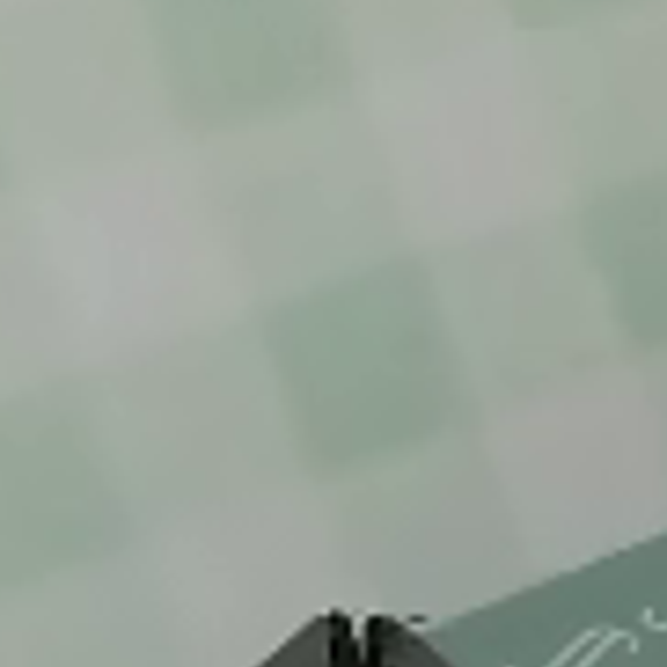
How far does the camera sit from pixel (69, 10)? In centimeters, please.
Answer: Roughly 37.2 centimeters.
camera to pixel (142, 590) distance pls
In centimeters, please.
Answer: Roughly 36.6 centimeters.
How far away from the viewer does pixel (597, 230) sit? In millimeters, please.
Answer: Roughly 398 millimeters.
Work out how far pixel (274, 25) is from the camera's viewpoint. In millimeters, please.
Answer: Roughly 383 millimeters.
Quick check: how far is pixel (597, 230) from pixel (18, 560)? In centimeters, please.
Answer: Roughly 14.7 centimeters.
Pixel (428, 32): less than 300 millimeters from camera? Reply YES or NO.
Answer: NO.
